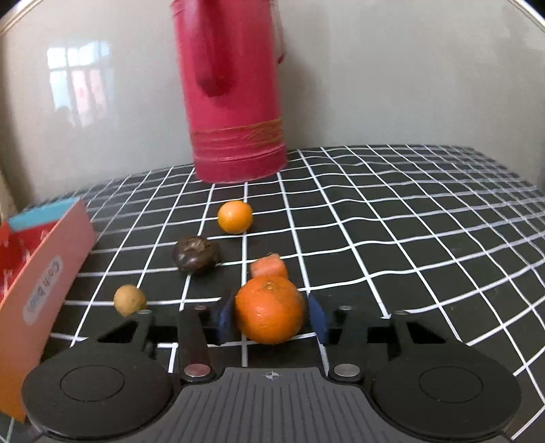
In camera coordinates, the orange chunk at (269,266) has a depth of 17 centimeters.
The scene depth at the point at (118,280) is 20 centimeters.
Relative to the camera, the small tan fruit at (129,300) sits at a depth of 16 centimeters.
The dark round fruit at (196,254) has a depth from the camera of 19 centimeters.
From where the picture was taken, the small yellow-orange fruit at (235,217) is about 23 centimeters away.
The image puts the checked tabletop at (392,239) at a depth of 22 centimeters.
The camera sees the red flask at (235,102) at a depth of 29 centimeters.
Of the point at (466,91) and the large orange at (270,309), the one nearer the lens is the large orange at (270,309).
